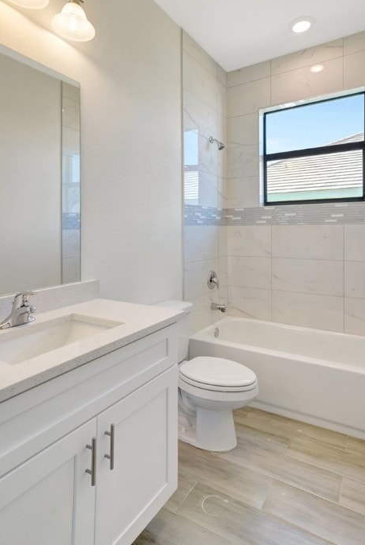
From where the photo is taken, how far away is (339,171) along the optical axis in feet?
8.62

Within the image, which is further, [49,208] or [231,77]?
[231,77]

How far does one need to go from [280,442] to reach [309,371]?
0.48 m

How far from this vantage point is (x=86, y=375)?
873 mm

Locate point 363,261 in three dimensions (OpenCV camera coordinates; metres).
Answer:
(1.42, -0.09, 2.46)

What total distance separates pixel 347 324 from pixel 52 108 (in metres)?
2.50

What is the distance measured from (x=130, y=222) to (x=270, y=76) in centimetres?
197

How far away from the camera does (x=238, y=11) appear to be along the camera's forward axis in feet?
7.14

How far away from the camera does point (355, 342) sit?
2.46 metres

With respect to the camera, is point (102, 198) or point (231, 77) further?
point (231, 77)

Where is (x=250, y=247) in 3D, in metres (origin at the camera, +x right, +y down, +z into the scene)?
(0.64, -0.23, 2.96)

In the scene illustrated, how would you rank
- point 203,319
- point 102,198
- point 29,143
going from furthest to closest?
point 203,319 → point 102,198 → point 29,143

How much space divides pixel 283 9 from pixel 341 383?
8.11 feet

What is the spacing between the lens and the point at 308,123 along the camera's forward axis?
9.11 feet

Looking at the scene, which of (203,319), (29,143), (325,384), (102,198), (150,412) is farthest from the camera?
(203,319)

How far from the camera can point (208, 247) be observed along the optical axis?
275 cm

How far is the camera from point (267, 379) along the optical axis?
2.21m

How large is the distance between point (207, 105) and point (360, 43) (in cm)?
121

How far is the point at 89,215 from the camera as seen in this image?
1.62 meters

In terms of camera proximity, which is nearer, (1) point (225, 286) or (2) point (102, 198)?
(2) point (102, 198)

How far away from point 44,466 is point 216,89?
3.00m

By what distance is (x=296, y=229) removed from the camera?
8.97 ft

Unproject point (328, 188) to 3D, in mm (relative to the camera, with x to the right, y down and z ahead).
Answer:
(1230, -702, 2677)
